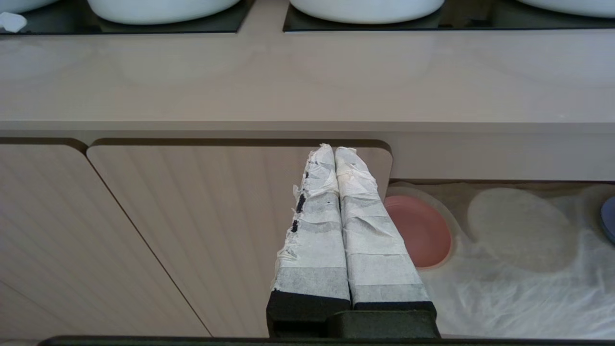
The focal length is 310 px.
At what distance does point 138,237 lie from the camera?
1.727 feet

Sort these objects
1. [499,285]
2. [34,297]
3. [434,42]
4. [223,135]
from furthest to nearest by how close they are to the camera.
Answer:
1. [34,297]
2. [499,285]
3. [434,42]
4. [223,135]

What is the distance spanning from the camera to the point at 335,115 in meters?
0.362

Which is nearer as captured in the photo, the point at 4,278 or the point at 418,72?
the point at 418,72

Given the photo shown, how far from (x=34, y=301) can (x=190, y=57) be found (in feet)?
2.525

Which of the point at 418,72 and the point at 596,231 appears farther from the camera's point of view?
the point at 596,231

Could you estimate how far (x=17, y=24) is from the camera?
0.563m

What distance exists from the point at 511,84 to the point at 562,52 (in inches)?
5.83

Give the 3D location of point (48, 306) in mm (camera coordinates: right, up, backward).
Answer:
(-674, -339, -798)

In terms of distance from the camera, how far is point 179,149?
0.385 metres

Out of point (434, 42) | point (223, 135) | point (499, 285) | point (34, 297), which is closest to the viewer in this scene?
point (223, 135)

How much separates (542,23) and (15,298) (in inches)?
51.23

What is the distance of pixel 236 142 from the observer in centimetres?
37.7

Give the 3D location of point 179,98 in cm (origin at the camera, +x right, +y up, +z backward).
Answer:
(-16.6, 10.0, -40.1)

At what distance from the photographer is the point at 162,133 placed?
0.380 meters

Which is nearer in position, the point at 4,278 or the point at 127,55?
the point at 127,55

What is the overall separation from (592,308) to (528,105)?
0.597 metres

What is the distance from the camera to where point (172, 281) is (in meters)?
0.640

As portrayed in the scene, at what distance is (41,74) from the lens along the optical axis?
0.466 m

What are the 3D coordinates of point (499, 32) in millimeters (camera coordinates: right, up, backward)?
(320, 239, -521)

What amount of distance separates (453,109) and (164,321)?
2.773 ft

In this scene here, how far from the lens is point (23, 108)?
402 millimetres

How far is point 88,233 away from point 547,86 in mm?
731
